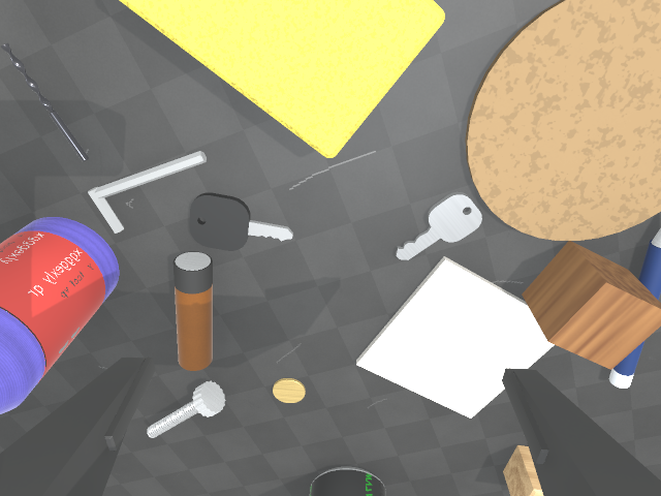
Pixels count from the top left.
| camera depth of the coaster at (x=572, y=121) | 180 mm |
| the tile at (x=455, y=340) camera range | 240 mm |
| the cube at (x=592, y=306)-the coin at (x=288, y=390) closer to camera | the cube |
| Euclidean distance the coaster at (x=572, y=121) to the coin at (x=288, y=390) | 203 mm |
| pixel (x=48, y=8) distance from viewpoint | 172 mm |
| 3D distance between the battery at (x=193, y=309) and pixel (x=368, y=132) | 119 mm |
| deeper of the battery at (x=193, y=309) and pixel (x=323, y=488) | pixel (x=323, y=488) |
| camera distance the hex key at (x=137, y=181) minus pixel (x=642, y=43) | 36 mm |
